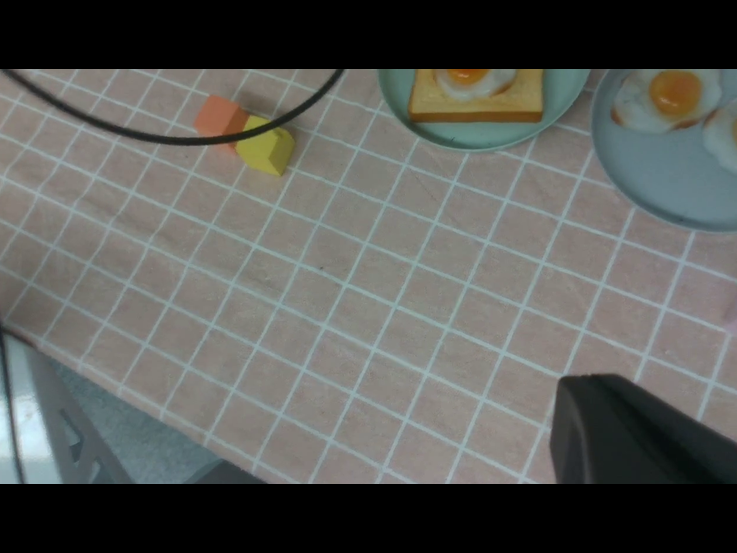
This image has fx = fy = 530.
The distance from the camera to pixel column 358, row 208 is 48.0 cm.
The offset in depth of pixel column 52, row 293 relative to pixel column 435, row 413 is 10.3 cm.
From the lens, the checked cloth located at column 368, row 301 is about 45.4 cm away.
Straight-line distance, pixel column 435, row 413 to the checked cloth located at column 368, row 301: 10.8 cm.
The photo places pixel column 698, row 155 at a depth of 42.7 cm.
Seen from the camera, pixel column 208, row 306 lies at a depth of 48.2 cm.
